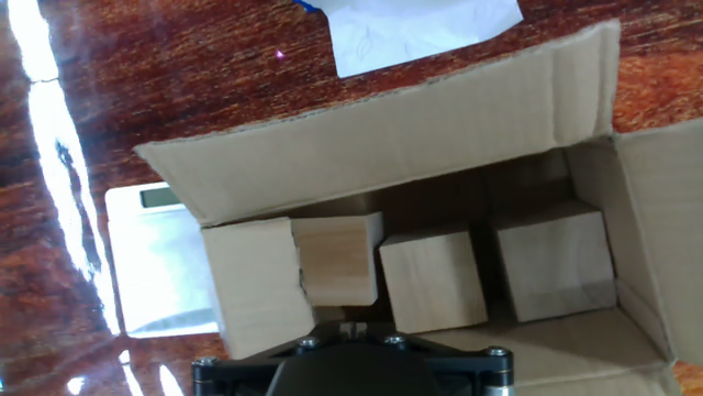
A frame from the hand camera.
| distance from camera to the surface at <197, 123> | 16.0 in |
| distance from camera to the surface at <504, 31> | 13.8 in |
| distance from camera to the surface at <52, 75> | 16.9 in |
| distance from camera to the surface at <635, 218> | 8.8 in |
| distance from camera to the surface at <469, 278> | 12.3 in |
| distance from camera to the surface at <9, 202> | 17.7 in |
